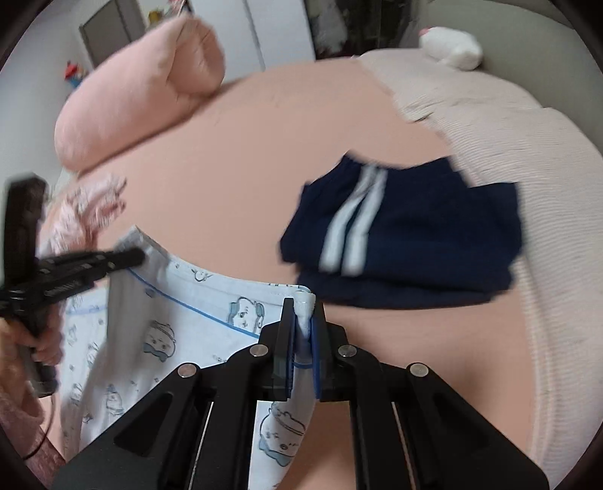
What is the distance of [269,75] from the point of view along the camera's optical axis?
0.787 meters

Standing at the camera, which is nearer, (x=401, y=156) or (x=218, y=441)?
(x=218, y=441)

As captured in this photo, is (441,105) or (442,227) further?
(441,105)

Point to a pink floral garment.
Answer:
(86, 207)

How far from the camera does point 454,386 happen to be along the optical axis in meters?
0.143

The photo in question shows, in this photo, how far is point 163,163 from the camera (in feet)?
1.522

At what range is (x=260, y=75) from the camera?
0.818 metres

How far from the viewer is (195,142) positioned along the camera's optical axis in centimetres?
48.8

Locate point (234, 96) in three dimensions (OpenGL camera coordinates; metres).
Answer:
(-0.231, 0.518, -0.668)

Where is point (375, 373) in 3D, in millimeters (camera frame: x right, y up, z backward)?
(23, -39, -61)

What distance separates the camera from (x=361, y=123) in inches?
15.93

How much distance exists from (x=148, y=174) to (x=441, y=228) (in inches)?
23.06

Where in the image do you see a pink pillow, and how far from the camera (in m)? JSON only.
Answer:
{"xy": [138, 97], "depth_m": 0.466}

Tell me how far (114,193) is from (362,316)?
62.9cm

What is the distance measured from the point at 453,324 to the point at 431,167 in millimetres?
175

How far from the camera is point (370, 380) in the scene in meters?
0.059

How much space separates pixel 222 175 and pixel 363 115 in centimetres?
31.1

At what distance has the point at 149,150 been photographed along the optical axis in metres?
0.552

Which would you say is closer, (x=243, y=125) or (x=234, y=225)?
(x=234, y=225)
